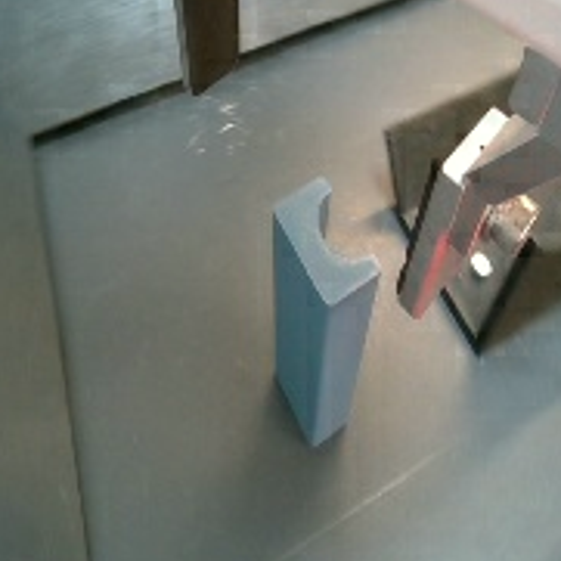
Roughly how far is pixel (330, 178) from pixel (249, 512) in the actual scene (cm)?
~16.7 cm
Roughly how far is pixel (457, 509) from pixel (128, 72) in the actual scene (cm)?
~29.1 cm
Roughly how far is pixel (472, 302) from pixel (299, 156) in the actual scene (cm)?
~13.2 cm
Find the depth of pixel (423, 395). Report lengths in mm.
~256 mm
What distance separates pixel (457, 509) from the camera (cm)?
~23.1 cm
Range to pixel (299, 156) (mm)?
~329 mm
